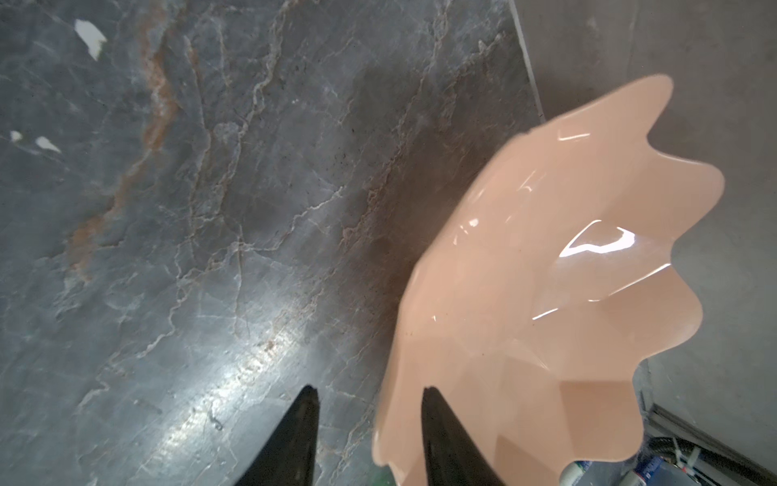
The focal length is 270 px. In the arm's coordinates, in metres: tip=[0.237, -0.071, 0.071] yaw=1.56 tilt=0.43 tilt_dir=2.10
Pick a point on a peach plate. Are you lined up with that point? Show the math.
Peach plate: at (546, 292)
Spot straight below the gripper: (326, 309)
Error right in the picture ≈ 0.171 m
Error up in the picture ≈ -0.016 m (measured parallel to the ground, though from here the point appears above the landing spot)
Picture right, in the arm's axes = (cos(yaw), sin(yaw)) = (cos(1.56), sin(1.56)) = (0.011, 1.000)
Picture up, in the arm's axes = (-sin(yaw), cos(yaw)) = (-1.000, 0.011)
Move = error right × picture right + error up × picture up = 0.171 × (0.011, 1.000) + (-0.016) × (-1.000, 0.011) = (0.018, 0.171) m
Goal = tip + move = (0.237, -0.071) + (0.018, 0.171) = (0.255, 0.100) m
Length of the move = √(0.018² + 0.171²) = 0.172 m
Lined up (within 0.02 m)? 0.172 ≥ 0.02, so no
